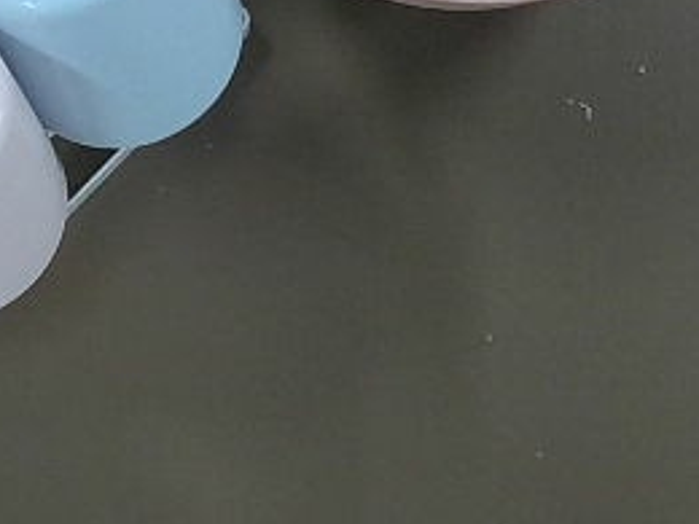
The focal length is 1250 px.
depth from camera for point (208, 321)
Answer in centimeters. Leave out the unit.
45.5

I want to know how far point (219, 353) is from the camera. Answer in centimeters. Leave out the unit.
45.4

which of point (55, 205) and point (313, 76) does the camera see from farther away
point (313, 76)

